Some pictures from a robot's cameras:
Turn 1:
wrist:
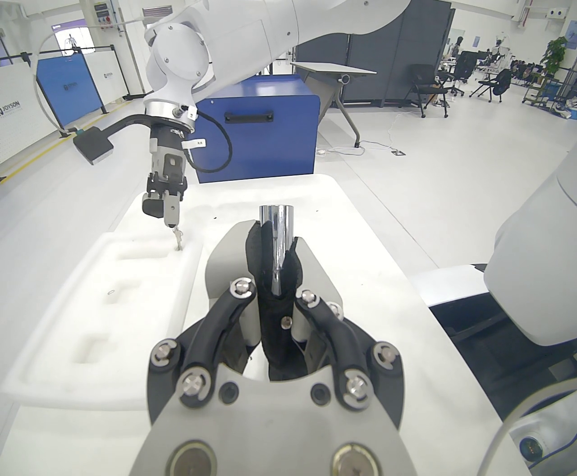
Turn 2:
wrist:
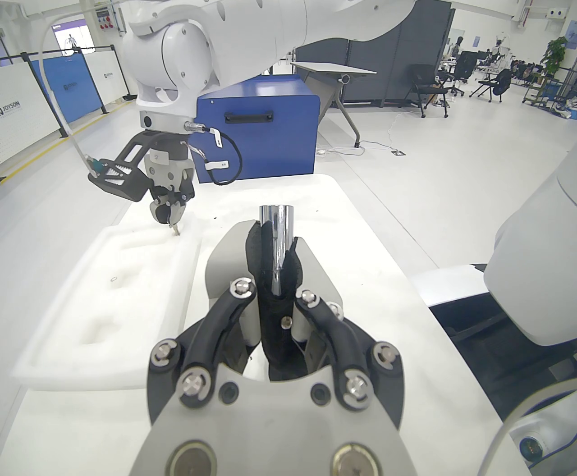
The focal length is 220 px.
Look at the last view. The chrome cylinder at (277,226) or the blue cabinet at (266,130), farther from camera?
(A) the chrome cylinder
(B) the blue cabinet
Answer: B
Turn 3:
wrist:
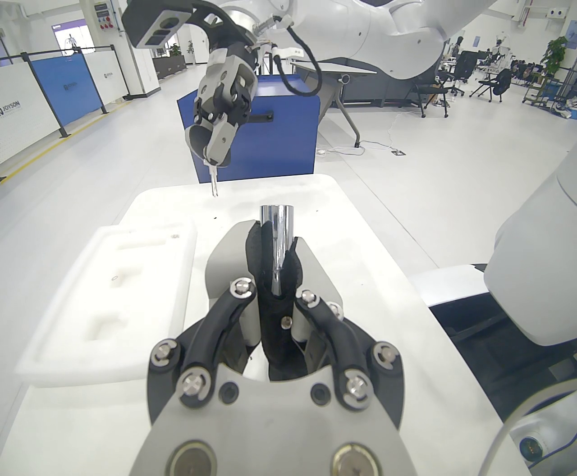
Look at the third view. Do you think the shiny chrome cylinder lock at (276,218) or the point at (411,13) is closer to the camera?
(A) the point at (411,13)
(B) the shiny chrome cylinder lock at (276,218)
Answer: B
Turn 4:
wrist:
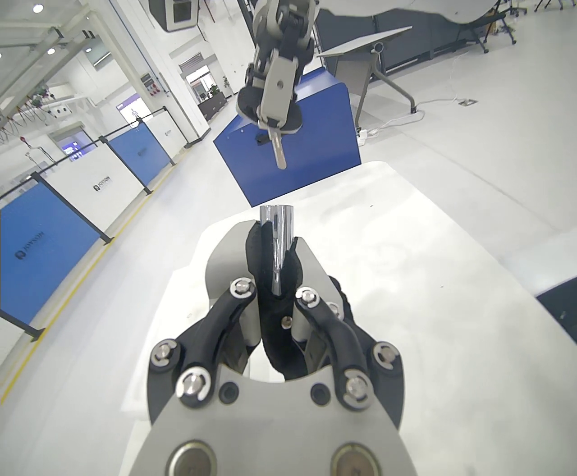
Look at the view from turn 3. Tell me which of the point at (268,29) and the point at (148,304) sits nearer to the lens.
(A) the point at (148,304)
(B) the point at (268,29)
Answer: B
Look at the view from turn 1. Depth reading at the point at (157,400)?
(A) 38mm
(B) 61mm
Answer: B
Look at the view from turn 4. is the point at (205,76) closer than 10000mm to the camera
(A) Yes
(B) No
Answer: A
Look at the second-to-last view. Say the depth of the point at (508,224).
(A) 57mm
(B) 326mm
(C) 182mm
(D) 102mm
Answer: B
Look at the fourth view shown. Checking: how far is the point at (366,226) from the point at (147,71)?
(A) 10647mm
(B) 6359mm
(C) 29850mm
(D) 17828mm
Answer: B
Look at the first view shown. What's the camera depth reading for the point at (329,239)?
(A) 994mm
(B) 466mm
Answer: B
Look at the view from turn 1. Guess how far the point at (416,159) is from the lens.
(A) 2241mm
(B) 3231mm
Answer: A
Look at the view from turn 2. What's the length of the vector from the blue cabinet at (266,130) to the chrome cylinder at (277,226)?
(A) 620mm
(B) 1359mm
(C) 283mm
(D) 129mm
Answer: A
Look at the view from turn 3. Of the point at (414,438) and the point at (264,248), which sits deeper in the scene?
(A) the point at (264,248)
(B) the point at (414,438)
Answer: B
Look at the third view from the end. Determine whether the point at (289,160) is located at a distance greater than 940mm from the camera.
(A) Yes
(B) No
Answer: B
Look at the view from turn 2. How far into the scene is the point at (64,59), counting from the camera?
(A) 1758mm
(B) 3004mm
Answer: B
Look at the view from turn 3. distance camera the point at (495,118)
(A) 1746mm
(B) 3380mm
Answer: B
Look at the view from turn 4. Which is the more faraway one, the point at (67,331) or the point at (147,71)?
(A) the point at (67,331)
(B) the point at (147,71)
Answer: B
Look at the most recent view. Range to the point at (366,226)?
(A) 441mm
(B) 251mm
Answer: A
